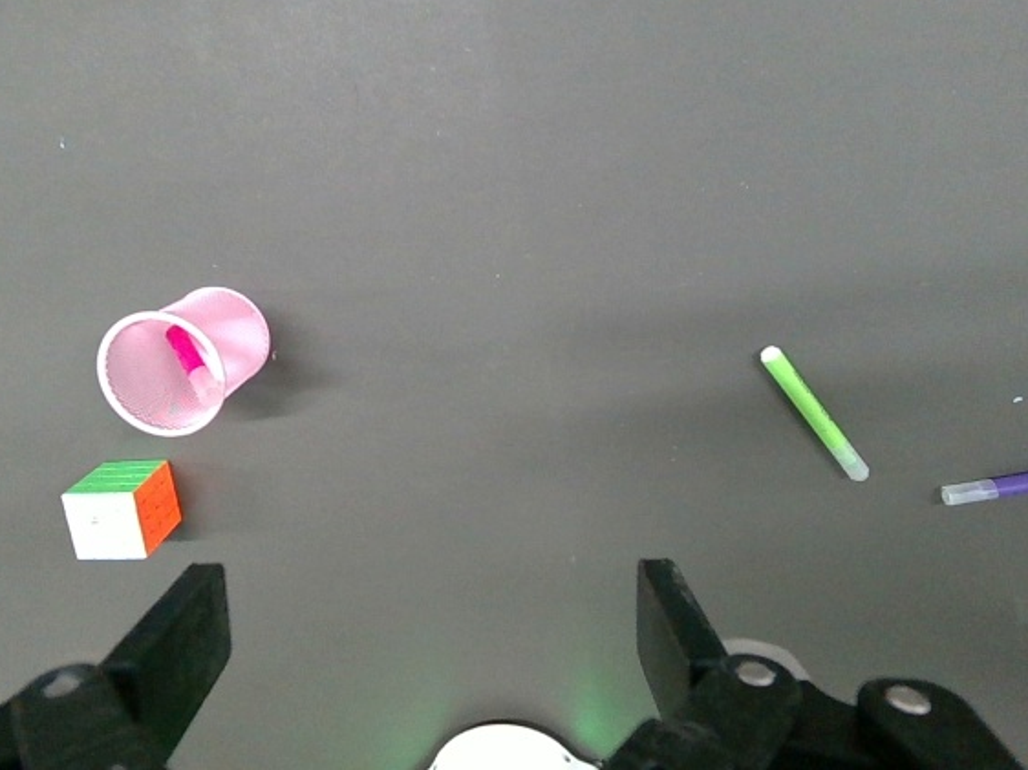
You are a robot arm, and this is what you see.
> I'm wondering whether the pink cup at pixel [174, 359] is less wide than 10 cm. (Y/N)
Y.
> Please estimate the real-world length of the pink cup at pixel [174, 359], taking its longest visible dimension. In centimeters, please. A rough figure will do. Tell me briefly.
Roughly 12 cm.
> I'd like the distance from the camera to the pink cup at pixel [174, 359]. In centimeters, please. A rough figure will do. Tell me briefly.
Roughly 56 cm from the viewpoint.
> What's the distance to the pink marker at pixel [207, 390] from the camera position in centimeters? A rough figure will do. Tell me briefly.
That's 52 cm.
